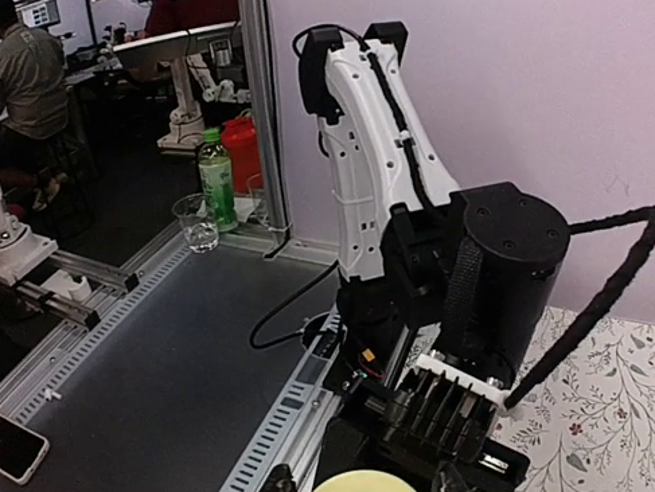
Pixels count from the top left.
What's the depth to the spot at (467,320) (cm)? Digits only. 23.1
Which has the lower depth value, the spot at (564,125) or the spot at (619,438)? spot at (619,438)
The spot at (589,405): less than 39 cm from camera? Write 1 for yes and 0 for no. 0
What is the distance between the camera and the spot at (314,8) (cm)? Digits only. 63.5
